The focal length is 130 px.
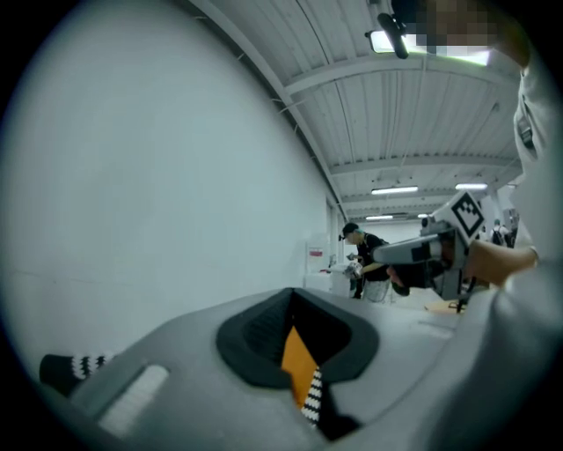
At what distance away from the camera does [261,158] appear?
121.7cm

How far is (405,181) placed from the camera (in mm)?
3012

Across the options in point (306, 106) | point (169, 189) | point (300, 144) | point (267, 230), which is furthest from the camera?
point (300, 144)

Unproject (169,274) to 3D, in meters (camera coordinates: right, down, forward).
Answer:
(-0.568, 0.244, 0.495)

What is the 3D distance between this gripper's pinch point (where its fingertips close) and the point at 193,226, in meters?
0.743

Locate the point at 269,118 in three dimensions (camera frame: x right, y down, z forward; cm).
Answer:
(-21.0, -130.6, 137.3)

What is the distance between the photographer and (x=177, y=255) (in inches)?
21.50

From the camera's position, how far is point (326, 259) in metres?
1.794

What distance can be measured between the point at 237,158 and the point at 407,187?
4283 mm

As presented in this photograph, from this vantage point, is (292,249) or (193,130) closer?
(193,130)

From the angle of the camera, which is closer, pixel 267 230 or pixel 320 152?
pixel 267 230

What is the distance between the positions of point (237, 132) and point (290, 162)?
37.39 inches

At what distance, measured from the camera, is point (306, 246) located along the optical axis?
1928 millimetres

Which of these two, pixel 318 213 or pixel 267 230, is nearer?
pixel 267 230

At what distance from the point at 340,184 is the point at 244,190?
3.571 meters

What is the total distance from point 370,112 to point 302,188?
1731 millimetres

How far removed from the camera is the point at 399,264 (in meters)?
0.169

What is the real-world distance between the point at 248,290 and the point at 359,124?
287.4cm

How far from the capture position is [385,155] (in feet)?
7.865

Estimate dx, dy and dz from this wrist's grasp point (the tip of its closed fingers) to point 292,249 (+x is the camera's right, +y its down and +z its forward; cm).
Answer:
(6.4, 25.7, 147.7)

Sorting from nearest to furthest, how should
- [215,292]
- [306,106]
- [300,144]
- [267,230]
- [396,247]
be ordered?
1. [396,247]
2. [215,292]
3. [267,230]
4. [306,106]
5. [300,144]

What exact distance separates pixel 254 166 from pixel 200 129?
549 millimetres

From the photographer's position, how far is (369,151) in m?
2.397

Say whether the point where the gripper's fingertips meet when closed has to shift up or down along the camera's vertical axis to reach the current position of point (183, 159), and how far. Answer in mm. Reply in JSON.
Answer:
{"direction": "up", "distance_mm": 409}

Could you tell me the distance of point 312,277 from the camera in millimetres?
1673

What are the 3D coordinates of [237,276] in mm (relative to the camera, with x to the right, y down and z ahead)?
(-350, 375, 885)

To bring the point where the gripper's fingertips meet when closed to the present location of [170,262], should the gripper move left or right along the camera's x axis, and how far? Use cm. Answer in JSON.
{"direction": "left", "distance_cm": 57.3}
